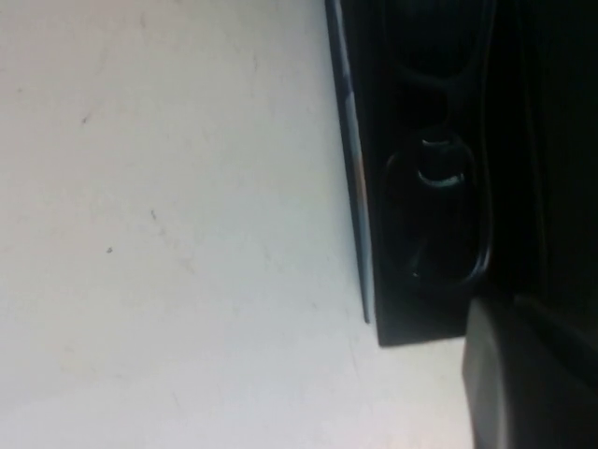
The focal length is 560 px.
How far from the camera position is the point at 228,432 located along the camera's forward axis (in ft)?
0.816

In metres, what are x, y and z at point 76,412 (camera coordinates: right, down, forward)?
(-0.094, 0.079, 0.248)

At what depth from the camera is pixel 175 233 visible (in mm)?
236

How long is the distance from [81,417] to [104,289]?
0.059 m

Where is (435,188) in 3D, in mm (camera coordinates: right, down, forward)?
(52, -15, 203)

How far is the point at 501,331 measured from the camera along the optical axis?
3.75 inches

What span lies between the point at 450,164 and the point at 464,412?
11.3 centimetres

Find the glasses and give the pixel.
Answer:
[439,215]

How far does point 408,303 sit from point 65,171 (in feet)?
0.485

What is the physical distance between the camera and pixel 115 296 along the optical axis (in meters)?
0.241

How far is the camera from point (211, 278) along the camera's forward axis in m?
0.239

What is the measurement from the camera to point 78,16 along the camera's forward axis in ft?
0.740

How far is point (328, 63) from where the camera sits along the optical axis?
0.229m

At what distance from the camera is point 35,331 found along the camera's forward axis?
0.243m

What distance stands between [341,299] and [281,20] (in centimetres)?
11.8
